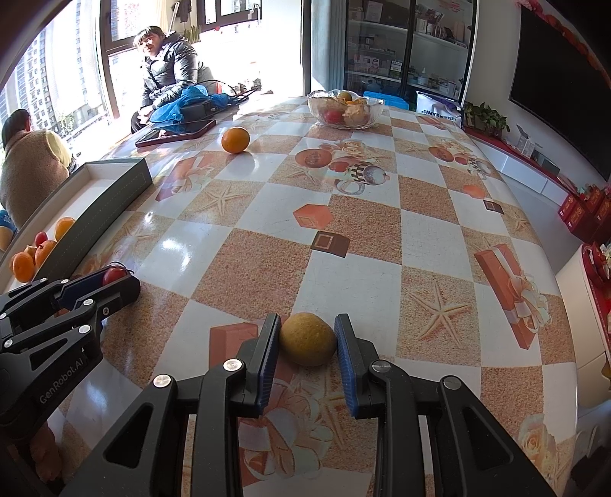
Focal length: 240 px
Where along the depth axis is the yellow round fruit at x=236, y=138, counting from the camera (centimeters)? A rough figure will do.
Depth: 24 cm.
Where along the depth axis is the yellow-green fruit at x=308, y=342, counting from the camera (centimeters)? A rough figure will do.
Depth: 10 cm.
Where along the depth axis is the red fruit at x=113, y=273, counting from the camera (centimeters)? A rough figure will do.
Depth: 12 cm.
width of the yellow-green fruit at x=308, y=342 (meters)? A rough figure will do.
Probably around 0.03 m.
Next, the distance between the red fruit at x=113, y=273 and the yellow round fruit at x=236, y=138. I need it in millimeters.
Somewhere around 200 mm.
